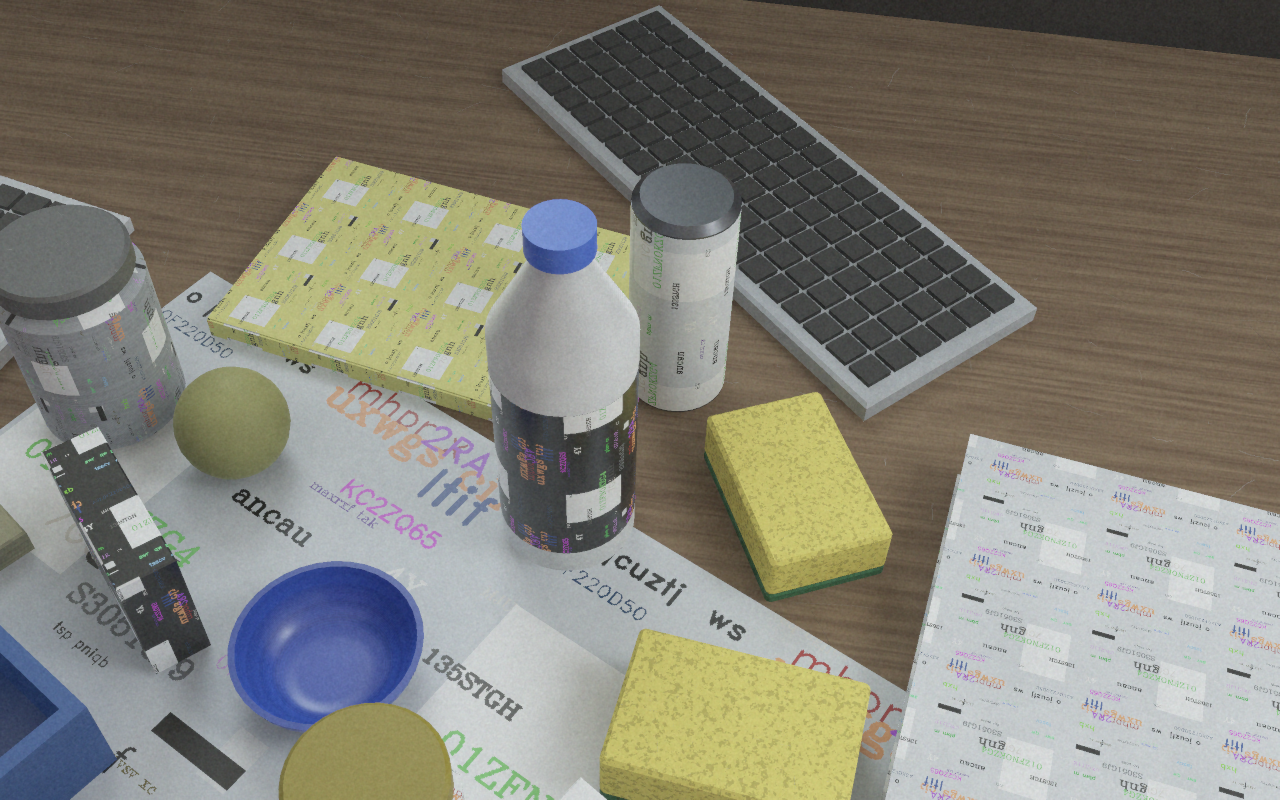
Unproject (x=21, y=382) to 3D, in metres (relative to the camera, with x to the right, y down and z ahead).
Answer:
(-0.334, -0.009, 0.758)

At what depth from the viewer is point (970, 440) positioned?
70.0 centimetres

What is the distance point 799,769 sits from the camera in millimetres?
580

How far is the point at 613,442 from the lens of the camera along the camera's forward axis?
0.623 metres

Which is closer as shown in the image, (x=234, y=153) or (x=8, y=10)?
(x=234, y=153)

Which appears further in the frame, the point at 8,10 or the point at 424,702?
the point at 8,10

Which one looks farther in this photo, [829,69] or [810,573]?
[829,69]

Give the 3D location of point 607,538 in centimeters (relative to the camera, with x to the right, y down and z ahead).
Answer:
(-1.6, 6.7, 67.6)

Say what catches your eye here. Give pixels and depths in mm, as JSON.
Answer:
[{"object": "bottle", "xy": [564, 395], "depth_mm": 585}, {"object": "sponge", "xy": [729, 727], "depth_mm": 592}]

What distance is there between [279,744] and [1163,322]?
0.533 metres

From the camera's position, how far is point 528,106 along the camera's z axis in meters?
0.921

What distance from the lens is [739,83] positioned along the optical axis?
2.999 feet

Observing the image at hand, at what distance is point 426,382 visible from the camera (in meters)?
0.745

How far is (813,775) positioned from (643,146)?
1.431 feet

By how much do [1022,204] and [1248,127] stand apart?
18.2cm

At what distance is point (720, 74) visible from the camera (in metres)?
0.920

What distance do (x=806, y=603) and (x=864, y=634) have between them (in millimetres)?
31

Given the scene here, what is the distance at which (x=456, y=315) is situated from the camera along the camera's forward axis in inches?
30.60
